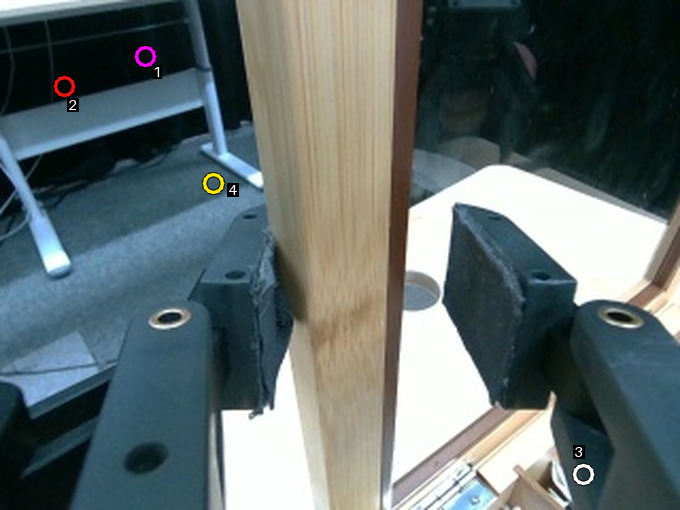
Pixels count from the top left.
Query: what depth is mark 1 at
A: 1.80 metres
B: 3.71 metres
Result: A
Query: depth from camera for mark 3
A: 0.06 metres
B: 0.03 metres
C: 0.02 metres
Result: A
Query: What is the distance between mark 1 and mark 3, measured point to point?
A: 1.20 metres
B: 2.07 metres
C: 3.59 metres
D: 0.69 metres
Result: B
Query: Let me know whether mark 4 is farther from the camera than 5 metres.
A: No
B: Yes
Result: A
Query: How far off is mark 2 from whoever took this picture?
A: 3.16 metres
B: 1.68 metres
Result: B
